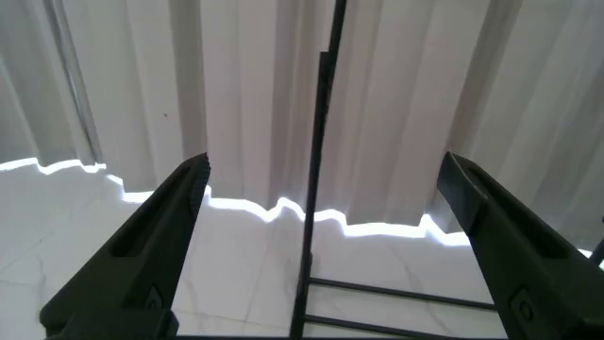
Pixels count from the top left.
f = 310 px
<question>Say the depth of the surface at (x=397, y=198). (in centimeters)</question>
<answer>125.2</answer>
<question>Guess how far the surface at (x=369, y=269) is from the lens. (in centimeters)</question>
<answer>109.7</answer>
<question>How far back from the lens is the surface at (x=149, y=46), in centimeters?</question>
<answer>109.1</answer>
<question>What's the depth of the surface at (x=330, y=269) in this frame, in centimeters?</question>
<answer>108.3</answer>
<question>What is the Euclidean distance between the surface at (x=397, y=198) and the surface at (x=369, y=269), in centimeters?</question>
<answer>32.3</answer>
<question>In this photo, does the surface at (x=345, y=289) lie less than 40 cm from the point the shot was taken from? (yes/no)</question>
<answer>no</answer>
